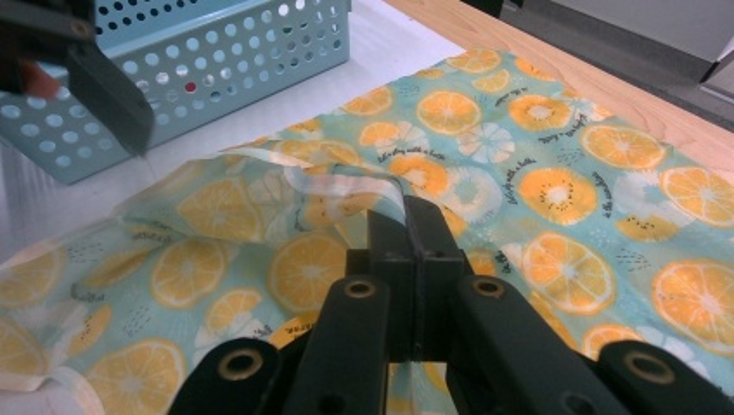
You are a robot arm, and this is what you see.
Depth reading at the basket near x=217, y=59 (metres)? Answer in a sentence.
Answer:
The camera's distance to the basket near x=217, y=59 comes out to 0.287 m.
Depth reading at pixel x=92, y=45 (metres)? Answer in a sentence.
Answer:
The camera's distance to pixel x=92, y=45 comes out to 0.141 m.
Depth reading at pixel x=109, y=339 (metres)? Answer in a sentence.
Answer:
The camera's distance to pixel x=109, y=339 comes out to 0.211 m.
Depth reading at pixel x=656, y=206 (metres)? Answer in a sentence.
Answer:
The camera's distance to pixel x=656, y=206 comes out to 0.231 m.
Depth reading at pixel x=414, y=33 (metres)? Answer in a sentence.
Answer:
The camera's distance to pixel x=414, y=33 comes out to 0.388 m.
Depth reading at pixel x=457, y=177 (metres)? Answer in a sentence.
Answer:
The camera's distance to pixel x=457, y=177 comes out to 0.263 m.
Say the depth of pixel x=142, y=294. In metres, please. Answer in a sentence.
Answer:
Pixel x=142, y=294 sits 0.227 m from the camera.
